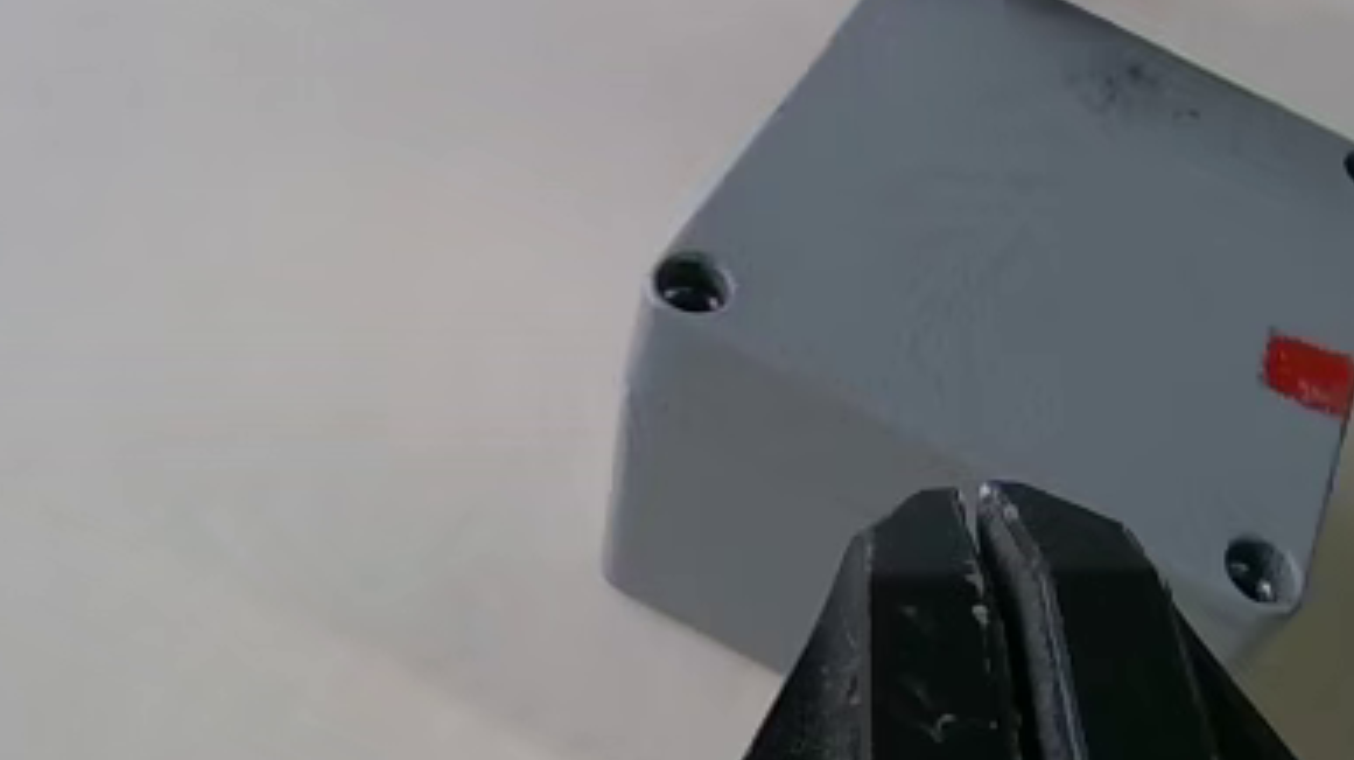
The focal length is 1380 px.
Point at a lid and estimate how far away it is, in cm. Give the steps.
Position in the image: (1061, 246)
Endpoints: (772, 119), (1348, 407)
Apparent span = √((1348 - 772)² + (407 - 119)²) = 644 px
Actual span ≈ 7.2 cm
Depth = focal length · actual span / apparent span = 1380 · 7.2 / 644 = 15.4 cm
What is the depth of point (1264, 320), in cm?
15.7
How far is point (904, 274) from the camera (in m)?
0.147
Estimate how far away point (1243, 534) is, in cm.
13.8
